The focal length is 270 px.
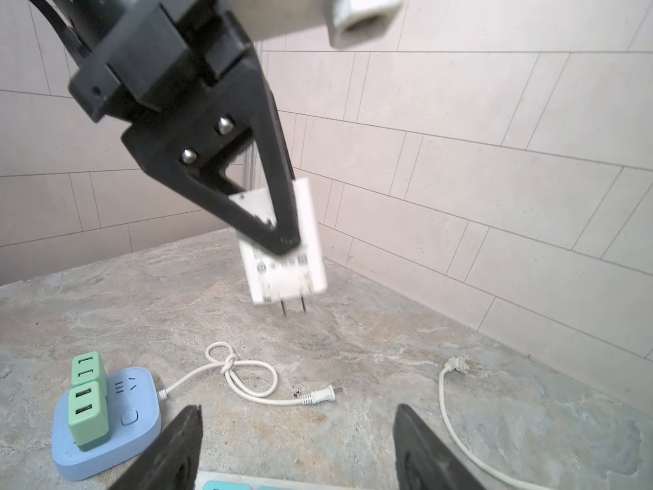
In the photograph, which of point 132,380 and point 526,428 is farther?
point 526,428

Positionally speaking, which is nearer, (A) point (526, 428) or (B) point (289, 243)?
(B) point (289, 243)

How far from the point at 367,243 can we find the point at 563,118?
0.40m

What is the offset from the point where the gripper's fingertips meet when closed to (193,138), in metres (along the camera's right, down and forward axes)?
(-0.050, -0.101, 0.031)

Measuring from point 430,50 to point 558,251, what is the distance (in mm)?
412

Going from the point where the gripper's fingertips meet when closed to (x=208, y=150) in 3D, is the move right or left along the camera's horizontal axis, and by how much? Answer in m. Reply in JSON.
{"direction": "left", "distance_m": 0.046}

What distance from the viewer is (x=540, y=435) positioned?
41.6cm

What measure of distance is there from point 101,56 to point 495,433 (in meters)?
0.54

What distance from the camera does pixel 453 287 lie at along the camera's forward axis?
0.64 m

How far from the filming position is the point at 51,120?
48.5cm

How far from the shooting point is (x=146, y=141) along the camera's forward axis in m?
0.12

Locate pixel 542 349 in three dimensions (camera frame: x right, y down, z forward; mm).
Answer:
(411, 190, 578)

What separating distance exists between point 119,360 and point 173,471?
16.07 inches

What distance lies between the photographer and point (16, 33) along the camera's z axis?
1.366 feet

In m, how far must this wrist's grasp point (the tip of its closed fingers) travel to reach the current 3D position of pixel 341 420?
0.32

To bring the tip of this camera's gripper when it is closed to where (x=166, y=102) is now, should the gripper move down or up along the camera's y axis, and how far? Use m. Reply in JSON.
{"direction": "up", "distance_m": 0.113}

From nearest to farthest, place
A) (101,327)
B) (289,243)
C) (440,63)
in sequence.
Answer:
1. (289,243)
2. (101,327)
3. (440,63)

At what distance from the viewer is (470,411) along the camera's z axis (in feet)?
1.39

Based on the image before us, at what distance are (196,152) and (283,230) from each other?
54 mm

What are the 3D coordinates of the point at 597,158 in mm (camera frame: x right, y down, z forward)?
(412, -122, 488)

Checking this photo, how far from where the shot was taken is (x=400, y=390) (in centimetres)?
42.6

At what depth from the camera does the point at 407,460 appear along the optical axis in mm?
81

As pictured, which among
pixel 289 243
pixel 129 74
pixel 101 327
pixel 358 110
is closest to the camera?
pixel 129 74

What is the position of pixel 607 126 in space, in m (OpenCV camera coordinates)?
(0.412, -0.163, 0.477)

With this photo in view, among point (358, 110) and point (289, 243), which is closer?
point (289, 243)

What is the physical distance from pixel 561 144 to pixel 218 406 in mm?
645

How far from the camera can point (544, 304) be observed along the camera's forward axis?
0.56 metres
